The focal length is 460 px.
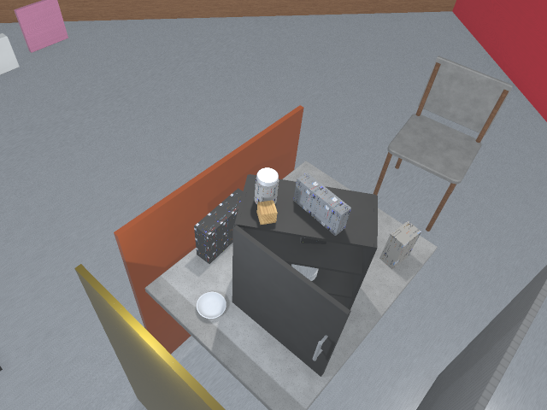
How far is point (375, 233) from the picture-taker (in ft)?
4.067

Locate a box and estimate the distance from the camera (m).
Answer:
(400, 244), 1.564 m

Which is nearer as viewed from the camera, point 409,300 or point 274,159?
point 274,159

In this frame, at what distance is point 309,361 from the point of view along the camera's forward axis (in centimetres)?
138.6

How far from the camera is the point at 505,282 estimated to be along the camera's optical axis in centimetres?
261.9

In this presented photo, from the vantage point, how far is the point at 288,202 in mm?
1289

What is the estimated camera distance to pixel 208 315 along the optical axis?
1.493 meters

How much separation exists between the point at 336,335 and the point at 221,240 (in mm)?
585

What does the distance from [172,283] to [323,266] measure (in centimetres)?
55.5

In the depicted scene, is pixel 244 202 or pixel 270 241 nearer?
pixel 244 202

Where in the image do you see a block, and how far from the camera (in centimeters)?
(267, 212), 120.4 centimeters

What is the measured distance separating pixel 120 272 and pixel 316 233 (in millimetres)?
1591

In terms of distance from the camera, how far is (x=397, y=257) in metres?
1.612

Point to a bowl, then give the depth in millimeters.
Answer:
(211,305), 1520 millimeters

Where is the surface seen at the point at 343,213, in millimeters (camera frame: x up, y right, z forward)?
(-21, 176, 1160)

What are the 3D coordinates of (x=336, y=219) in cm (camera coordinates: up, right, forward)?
(-3.9, 16.2, 118.3)

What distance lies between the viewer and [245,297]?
1433mm

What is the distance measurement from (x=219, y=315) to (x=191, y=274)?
19.4cm

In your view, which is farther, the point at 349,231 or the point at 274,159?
the point at 274,159

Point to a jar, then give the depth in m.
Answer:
[266,185], 1.196 m

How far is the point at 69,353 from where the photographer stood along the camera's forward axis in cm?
217.9
